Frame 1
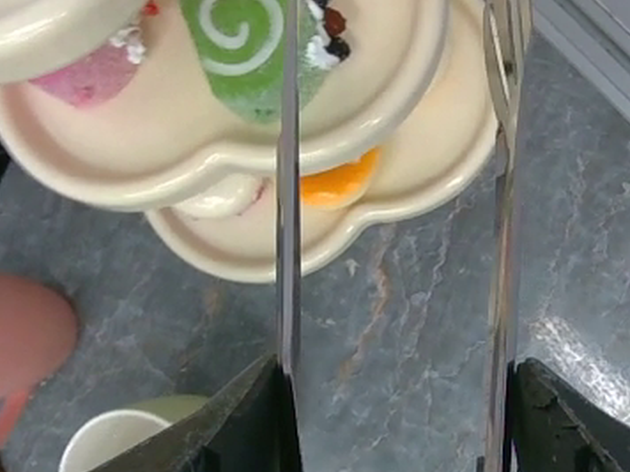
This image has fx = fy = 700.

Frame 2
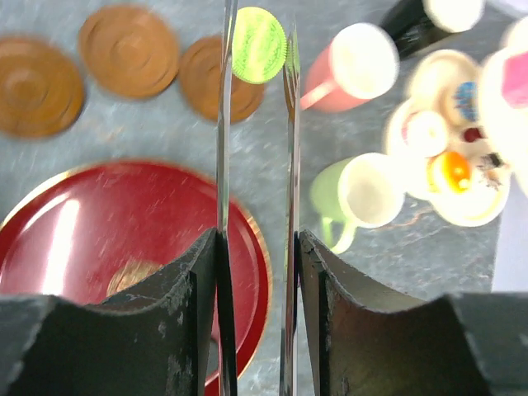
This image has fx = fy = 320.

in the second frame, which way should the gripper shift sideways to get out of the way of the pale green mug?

left

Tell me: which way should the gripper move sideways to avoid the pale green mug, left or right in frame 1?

right

